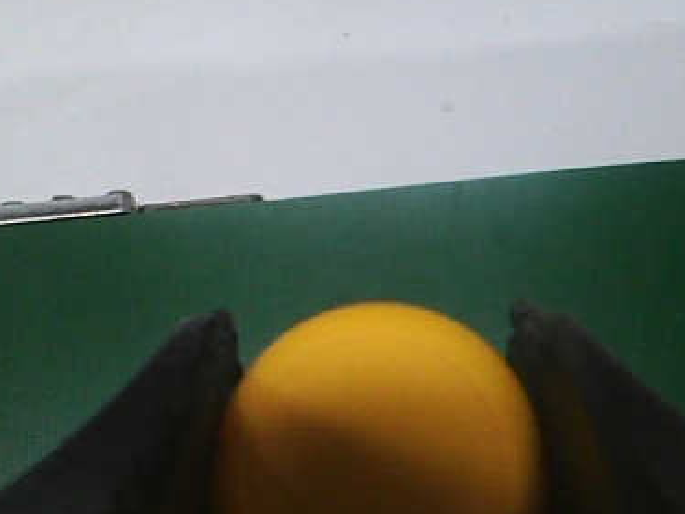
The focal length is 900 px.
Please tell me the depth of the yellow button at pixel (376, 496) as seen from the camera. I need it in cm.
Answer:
approx. 10.3 cm
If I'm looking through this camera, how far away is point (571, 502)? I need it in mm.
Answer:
approx. 100 mm
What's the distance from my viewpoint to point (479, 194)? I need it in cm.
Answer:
approx. 23.5 cm
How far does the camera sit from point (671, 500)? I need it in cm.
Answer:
approx. 7.8 cm
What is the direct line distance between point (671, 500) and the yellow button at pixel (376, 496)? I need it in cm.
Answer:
approx. 3.5 cm
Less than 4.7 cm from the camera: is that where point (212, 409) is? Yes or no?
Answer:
no
